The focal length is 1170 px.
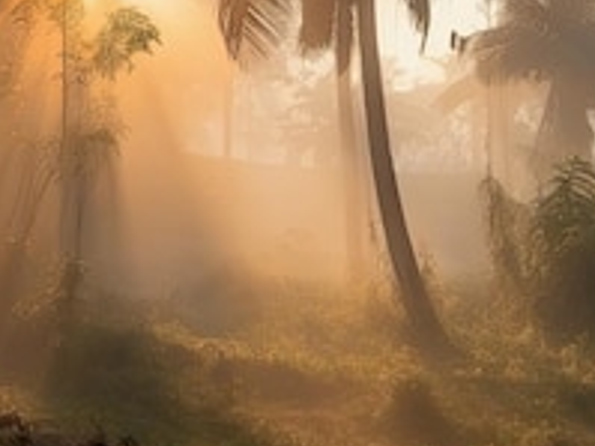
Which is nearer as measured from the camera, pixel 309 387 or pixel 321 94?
pixel 309 387

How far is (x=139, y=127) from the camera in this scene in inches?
1548

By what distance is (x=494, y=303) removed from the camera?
69.8ft

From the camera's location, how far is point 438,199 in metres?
59.2

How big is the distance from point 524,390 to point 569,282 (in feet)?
17.3

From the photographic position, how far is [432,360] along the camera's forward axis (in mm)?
16398

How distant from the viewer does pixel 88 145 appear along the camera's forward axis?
63.9ft

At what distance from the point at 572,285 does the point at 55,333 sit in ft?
26.8

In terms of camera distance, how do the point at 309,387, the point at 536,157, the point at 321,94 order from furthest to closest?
the point at 321,94 > the point at 536,157 > the point at 309,387

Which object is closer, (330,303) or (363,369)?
(363,369)

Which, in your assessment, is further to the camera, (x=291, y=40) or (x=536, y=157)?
(x=536, y=157)

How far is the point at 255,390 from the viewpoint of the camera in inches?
558

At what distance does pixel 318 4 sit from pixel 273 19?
933 mm

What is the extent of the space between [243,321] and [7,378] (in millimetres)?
8642

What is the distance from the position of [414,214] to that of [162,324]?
40.9 m

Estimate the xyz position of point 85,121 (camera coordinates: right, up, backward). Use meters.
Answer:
(-3.93, 1.88, -21.37)

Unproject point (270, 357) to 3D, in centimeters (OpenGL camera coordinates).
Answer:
(-37, -172, -1529)

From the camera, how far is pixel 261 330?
2075 centimetres

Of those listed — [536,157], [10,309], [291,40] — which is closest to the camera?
[10,309]

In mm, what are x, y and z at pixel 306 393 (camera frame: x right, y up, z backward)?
(76, -1987, -14035)

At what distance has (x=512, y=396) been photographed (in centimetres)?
1369

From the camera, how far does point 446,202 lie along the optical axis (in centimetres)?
5916

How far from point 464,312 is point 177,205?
18.4 m
